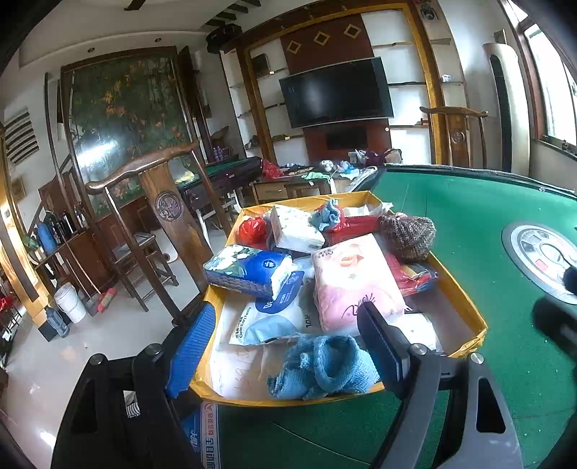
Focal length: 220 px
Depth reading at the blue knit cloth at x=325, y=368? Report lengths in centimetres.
9.9
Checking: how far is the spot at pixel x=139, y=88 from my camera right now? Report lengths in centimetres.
194.5
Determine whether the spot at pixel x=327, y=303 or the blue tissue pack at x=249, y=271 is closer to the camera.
spot at pixel x=327, y=303
